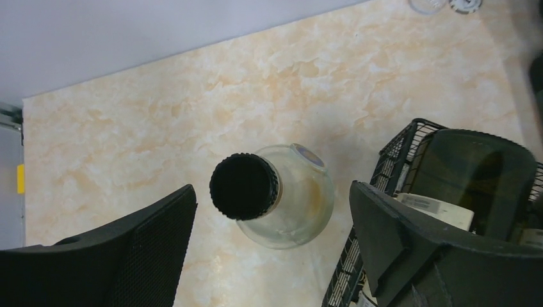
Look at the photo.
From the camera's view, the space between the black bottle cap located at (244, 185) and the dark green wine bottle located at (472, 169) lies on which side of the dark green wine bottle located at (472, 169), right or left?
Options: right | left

left

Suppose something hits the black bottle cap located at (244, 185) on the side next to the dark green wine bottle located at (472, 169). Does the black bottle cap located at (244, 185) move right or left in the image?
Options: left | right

left

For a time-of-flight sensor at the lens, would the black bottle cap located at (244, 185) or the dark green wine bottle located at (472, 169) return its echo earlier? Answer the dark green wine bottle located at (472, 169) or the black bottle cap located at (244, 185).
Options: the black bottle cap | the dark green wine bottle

the black bottle cap

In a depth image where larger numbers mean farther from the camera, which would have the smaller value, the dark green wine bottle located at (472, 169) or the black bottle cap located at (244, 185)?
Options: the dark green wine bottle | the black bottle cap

the black bottle cap

